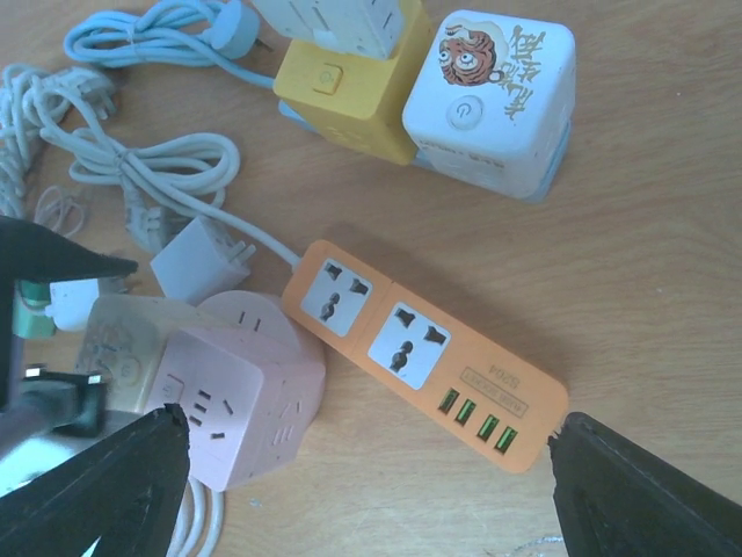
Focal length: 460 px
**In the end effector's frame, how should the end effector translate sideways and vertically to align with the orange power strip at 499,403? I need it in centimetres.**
Right: 6.0 centimetres and down: 7.5 centimetres

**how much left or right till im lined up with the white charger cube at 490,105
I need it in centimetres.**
Right: 4.6 centimetres

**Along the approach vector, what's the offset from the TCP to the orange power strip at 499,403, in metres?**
0.095 metres

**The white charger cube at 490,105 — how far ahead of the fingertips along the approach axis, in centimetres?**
11.7 centimetres

